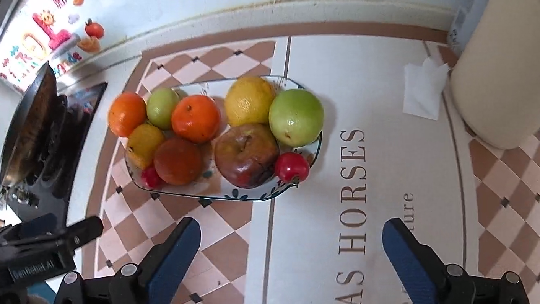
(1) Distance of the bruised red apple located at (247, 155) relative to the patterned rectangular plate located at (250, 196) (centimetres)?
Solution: 4.8 cm
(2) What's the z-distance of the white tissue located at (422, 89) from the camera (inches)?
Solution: 10.4 in
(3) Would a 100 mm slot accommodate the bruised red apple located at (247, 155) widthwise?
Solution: yep
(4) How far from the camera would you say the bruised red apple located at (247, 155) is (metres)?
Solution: 0.214 m
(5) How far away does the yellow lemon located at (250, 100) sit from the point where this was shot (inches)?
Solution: 9.4 in
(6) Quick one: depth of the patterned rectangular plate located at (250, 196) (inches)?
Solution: 9.3 in
